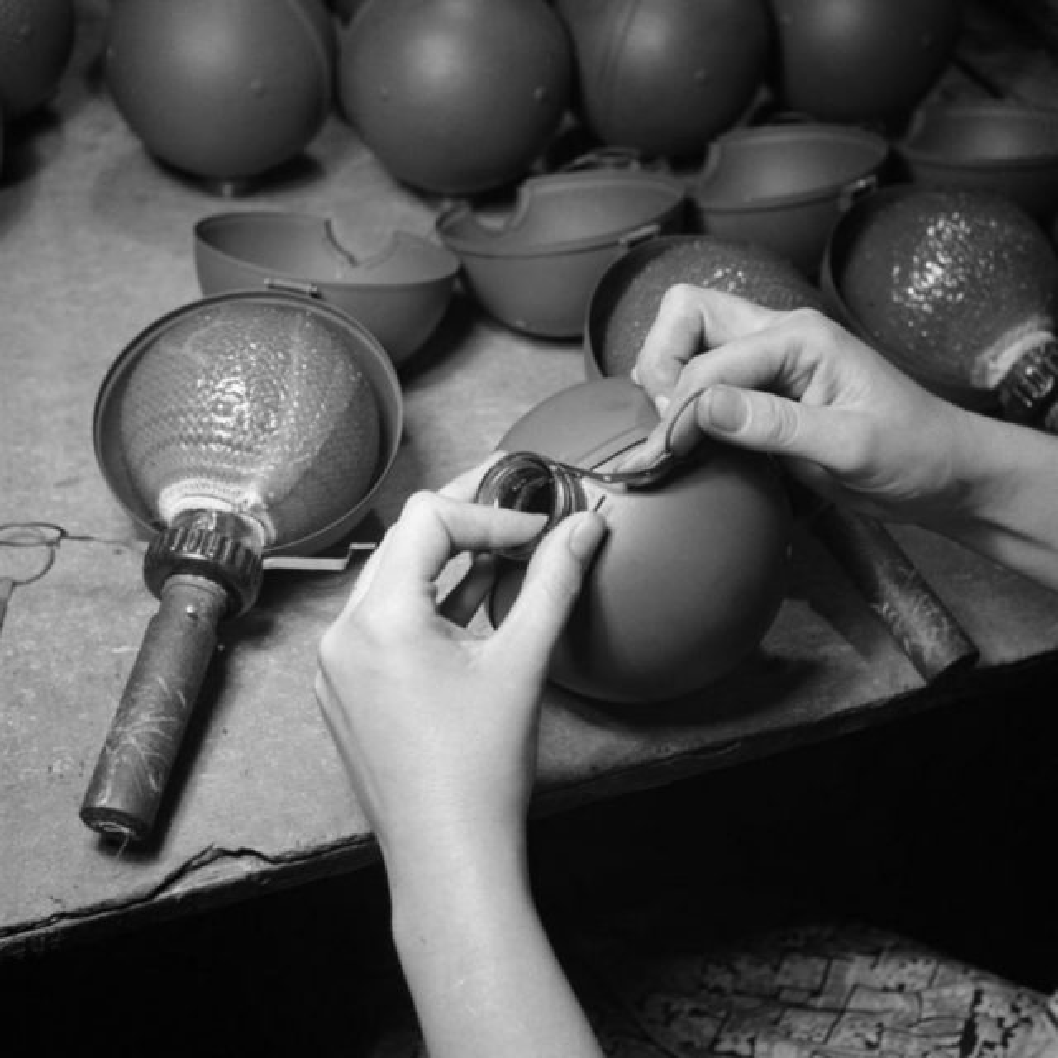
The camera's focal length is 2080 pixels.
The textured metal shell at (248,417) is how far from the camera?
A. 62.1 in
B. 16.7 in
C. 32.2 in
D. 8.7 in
C. 32.2 in

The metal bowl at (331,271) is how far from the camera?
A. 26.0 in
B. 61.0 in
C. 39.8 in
C. 39.8 in

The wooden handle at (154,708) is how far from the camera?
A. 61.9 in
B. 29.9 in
B. 29.9 in

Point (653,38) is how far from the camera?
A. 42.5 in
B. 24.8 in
A. 42.5 in

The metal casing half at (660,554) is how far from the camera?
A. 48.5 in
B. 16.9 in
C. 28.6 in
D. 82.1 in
C. 28.6 in

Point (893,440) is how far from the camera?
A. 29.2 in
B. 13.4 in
A. 29.2 in

